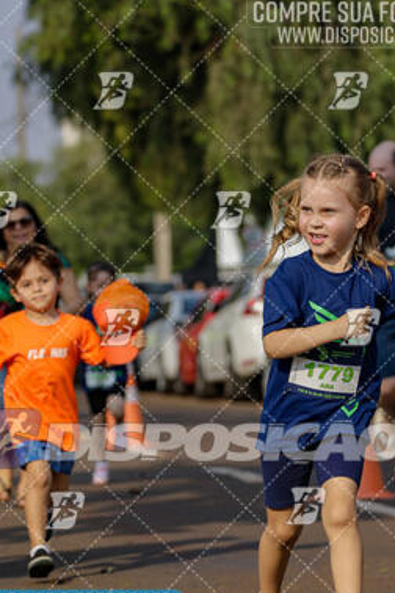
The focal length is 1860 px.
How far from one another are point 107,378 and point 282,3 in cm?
1654

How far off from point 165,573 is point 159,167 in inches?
946

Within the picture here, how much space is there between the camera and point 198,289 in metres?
31.9

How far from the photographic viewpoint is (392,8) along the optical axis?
25884 mm

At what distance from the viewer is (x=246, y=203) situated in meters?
11.2

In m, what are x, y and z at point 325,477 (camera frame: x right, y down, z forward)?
(0.42, 0.59, 6.06)

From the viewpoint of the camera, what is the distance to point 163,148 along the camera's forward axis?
31655 millimetres

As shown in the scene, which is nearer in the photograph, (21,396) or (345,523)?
(345,523)

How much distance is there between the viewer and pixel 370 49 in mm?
27955

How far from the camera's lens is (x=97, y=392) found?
12.6 metres

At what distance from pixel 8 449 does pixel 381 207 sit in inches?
120

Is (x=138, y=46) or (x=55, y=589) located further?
(x=138, y=46)

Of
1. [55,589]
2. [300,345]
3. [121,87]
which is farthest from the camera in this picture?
[121,87]

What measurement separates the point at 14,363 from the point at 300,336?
292 cm

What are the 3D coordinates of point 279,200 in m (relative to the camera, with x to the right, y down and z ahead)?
(0.27, -0.32, 6.24)

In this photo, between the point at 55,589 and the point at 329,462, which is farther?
the point at 55,589

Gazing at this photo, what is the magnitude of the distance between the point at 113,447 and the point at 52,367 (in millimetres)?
6888

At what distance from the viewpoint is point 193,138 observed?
31.5 m

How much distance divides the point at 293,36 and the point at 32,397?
2125cm

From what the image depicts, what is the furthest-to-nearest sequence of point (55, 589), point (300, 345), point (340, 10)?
point (340, 10) > point (55, 589) > point (300, 345)

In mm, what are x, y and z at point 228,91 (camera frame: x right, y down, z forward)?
(479, -3202, 29316)

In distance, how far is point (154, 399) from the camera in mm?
25902

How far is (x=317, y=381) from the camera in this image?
6.05m
